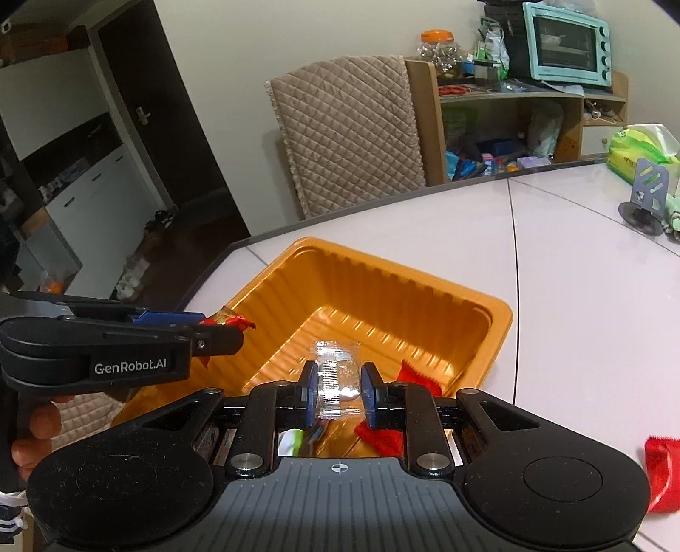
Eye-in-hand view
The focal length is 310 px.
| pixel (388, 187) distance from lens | 1019 mm |
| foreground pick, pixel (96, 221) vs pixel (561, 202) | pixel (561, 202) |
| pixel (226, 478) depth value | 53 mm |
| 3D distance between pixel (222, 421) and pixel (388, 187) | 1036 mm |
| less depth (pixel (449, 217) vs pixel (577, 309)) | pixel (577, 309) |
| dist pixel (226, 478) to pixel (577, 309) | 329 mm |
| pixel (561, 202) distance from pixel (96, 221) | 2469 mm |
